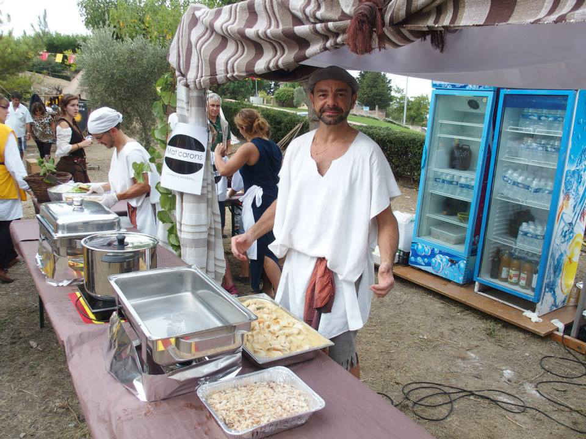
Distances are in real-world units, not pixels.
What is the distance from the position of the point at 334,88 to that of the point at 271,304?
1.07 metres

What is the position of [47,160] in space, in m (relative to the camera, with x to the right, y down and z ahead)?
(-2.42, -0.58, 4.51)

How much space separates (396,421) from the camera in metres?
1.42

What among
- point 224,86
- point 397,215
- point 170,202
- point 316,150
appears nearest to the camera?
point 316,150

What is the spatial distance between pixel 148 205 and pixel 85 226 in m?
1.16

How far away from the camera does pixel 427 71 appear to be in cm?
273

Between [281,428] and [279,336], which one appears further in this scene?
[279,336]

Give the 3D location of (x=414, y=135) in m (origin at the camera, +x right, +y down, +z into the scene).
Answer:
(2.88, -2.00, 10.85)

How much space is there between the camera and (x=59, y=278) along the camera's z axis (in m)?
2.44

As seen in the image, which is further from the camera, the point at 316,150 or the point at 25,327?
the point at 25,327

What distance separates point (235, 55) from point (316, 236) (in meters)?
1.02

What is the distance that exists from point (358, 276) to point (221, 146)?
9.99 ft

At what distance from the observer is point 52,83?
27.3m

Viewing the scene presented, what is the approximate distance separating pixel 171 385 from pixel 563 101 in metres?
4.22

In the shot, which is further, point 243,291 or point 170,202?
point 243,291

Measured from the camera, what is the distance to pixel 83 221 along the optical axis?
8.20 ft

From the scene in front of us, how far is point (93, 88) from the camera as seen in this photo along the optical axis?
12.7 metres

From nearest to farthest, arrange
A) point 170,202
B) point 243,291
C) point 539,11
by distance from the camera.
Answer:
point 539,11 → point 170,202 → point 243,291

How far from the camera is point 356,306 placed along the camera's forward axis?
7.26 feet

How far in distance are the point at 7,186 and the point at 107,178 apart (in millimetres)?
5550

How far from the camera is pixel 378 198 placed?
2121 mm

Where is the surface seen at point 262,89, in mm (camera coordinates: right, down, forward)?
(-2479, -10429, 36844)

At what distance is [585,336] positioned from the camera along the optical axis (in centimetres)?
407
